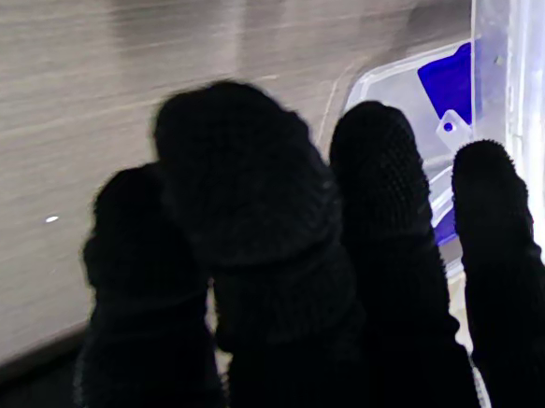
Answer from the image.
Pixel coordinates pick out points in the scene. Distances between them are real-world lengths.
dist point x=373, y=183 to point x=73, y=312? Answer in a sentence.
The real-world distance between point x=373, y=183 and point x=73, y=312 is approximately 20.5cm.
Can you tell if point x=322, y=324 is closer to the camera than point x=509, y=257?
yep
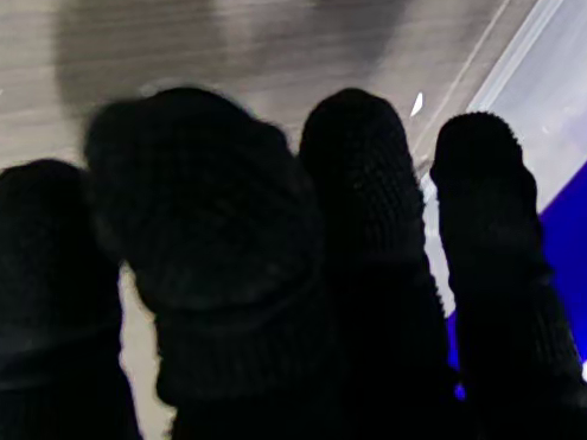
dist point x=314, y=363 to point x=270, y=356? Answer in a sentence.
The real-world distance between point x=314, y=363 and point x=270, y=356 is approximately 0.5cm.
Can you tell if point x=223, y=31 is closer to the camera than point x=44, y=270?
nope
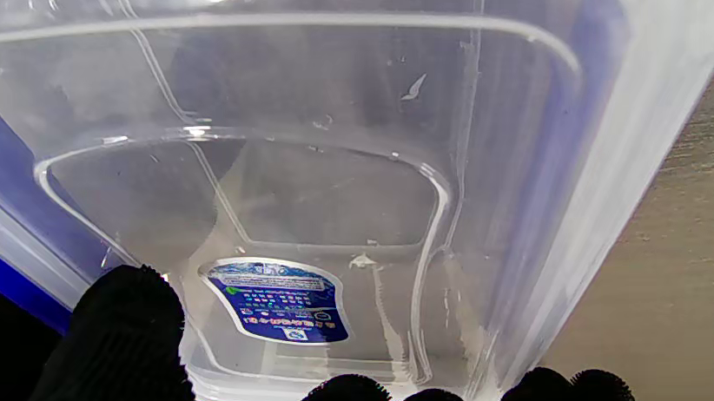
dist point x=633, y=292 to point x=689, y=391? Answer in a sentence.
The real-world distance between point x=633, y=292 and point x=689, y=391 is approximately 18.2cm.
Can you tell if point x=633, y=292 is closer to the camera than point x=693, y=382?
yep
